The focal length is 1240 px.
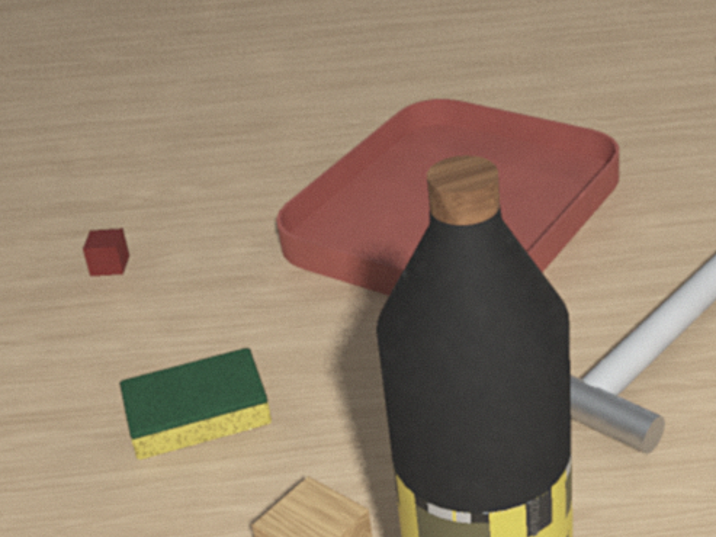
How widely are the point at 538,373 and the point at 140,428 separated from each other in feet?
1.268

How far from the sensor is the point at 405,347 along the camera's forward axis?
54.0cm

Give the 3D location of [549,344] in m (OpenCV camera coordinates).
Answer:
(0.083, 0.033, 0.537)

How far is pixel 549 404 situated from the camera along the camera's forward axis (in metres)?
0.550

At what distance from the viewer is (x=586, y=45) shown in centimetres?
131.0

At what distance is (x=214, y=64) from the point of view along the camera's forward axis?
1.361 meters

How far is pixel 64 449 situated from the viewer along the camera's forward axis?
0.875 meters

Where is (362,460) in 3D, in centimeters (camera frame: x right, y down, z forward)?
(0.3, 12.8, 83.2)

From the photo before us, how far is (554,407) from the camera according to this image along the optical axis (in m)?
0.554

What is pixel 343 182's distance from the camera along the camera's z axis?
111.4 cm

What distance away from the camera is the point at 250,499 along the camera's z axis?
0.814 meters

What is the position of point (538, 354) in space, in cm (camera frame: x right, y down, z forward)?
(7.7, 3.7, 53.2)

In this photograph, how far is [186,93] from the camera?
130.9 cm
